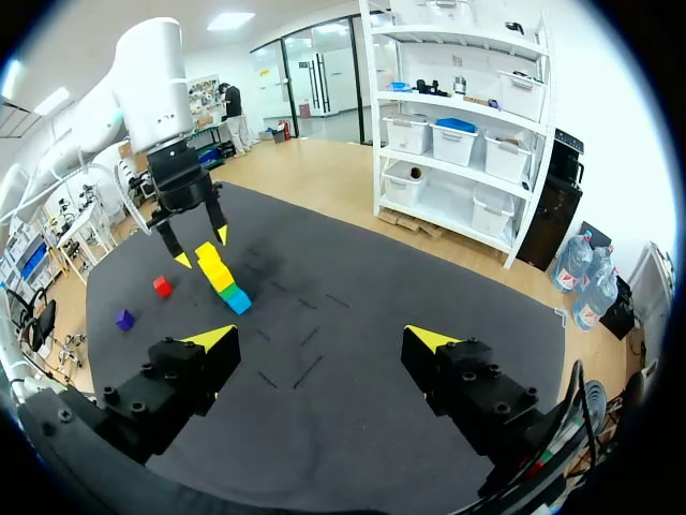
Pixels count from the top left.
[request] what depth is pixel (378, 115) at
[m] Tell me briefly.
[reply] Depth: 1.267 m.
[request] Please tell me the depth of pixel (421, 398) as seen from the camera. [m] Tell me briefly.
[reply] Maybe 0.219 m.
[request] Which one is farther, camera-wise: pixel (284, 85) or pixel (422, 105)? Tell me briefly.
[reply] Looks like pixel (284, 85).
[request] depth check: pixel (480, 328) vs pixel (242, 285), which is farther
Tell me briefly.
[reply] My answer is pixel (242, 285).
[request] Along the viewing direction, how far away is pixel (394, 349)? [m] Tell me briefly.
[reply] Depth: 0.279 m.
